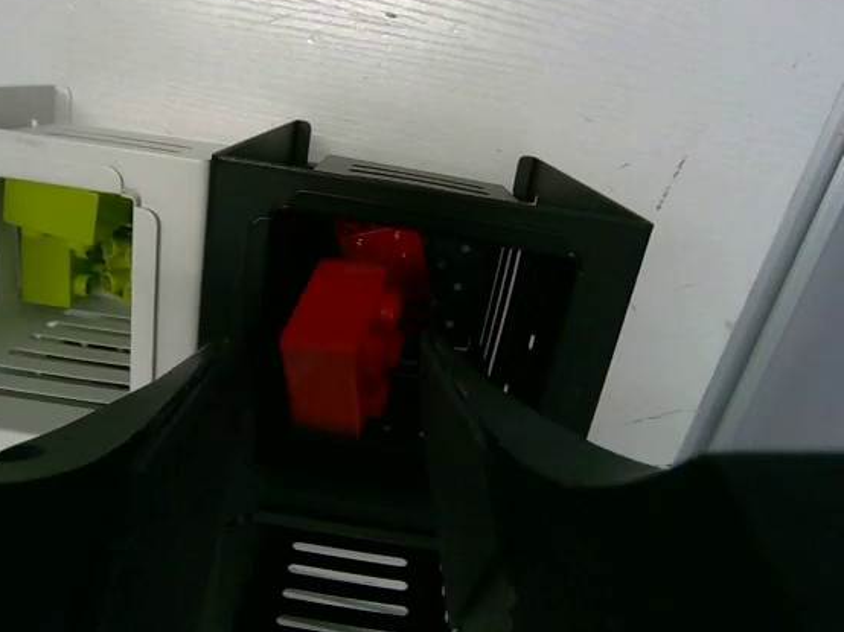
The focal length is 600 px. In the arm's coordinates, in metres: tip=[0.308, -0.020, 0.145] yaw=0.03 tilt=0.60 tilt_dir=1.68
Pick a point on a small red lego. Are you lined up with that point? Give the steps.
Small red lego: pixel (342, 341)
Spot straight below the gripper: (331, 344)
Gap right in the image ≈ 0.002 m
Gap up in the image ≈ 0.001 m
Image right, in the arm's axes = (cos(yaw), sin(yaw)) = (cos(0.03), sin(0.03)) = (1.000, 0.030)
Image up, in the arm's axes = (-sin(yaw), cos(yaw)) = (-0.030, 1.000)
Move = gap right × image right + gap up × image up = 0.002 × (1.000, 0.030) + 0.001 × (-0.030, 1.000) = (0.002, 0.001) m
New position = tip + move = (0.308, -0.020) + (0.002, 0.001) = (0.310, -0.019) m
Length of the move = √(0.002² + 0.001²) = 0.002 m
Lined up (within 0.02 m)? 0.002 < 0.02, so yes
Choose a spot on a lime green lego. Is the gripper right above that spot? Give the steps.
Lime green lego: pixel (84, 217)
Spot straight below the gripper: (331, 344)
Gap right in the image ≈ -0.089 m
Gap up in the image ≈ 0.022 m
Image right, in the arm's axes = (cos(yaw), sin(yaw)) = (cos(0.03), sin(0.03)) = (1.000, 0.030)
Image up, in the arm's axes = (-sin(yaw), cos(yaw)) = (-0.030, 1.000)
Move = gap right × image right + gap up × image up = -0.089 × (1.000, 0.030) + 0.022 × (-0.030, 1.000) = (-0.090, 0.019) m
New position = tip + move = (0.308, -0.020) + (-0.090, 0.019) = (0.218, -0.001) m
Length of the move = √((-0.090)² + 0.019²) = 0.092 m
Lined up (within 0.02 m)? 0.092 ≥ 0.02, so no
